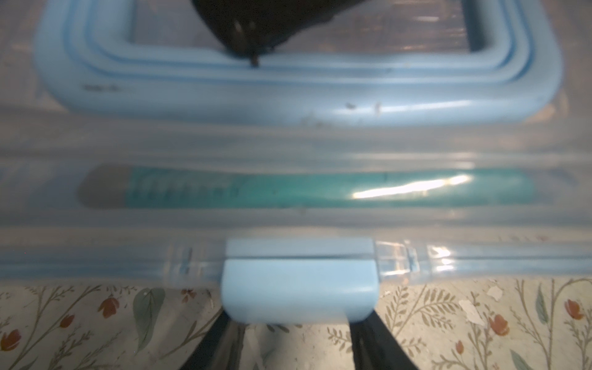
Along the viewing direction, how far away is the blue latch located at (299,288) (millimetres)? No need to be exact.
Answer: 64 mm.
